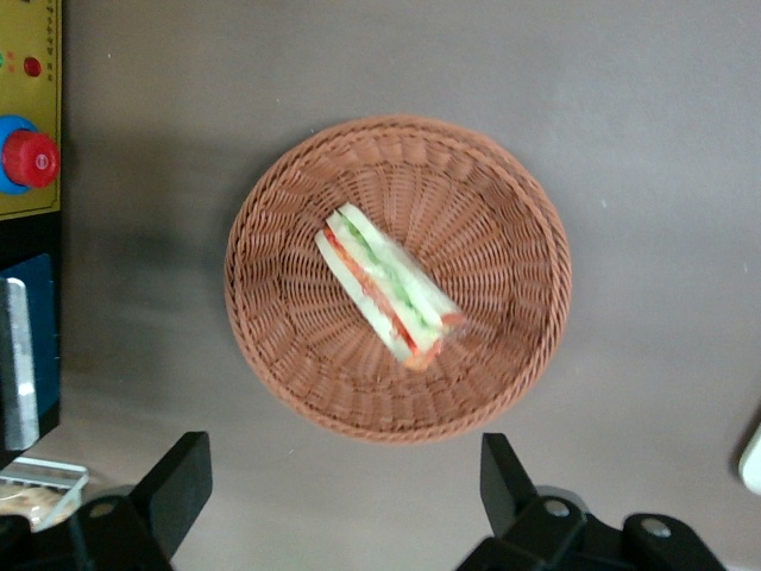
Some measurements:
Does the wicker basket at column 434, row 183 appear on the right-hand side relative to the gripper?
yes
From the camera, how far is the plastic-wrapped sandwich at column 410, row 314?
Close to 330mm.
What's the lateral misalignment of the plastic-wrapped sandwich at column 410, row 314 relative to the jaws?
My estimate is 32mm to the right.
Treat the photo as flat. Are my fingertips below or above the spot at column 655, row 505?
In the photo, the fingertips are above the spot at column 655, row 505.
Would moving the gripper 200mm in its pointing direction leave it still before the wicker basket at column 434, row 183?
yes
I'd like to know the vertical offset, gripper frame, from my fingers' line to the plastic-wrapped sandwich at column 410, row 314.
Estimate: 8mm up.
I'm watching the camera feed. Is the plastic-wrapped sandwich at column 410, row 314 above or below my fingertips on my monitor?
The plastic-wrapped sandwich at column 410, row 314 appears above the fingertips in the image.
